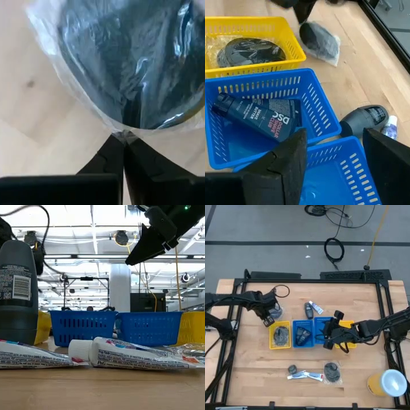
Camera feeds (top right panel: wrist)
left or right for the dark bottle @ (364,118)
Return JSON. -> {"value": "right"}
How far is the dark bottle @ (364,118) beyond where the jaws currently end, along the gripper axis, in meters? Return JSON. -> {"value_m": 0.160}
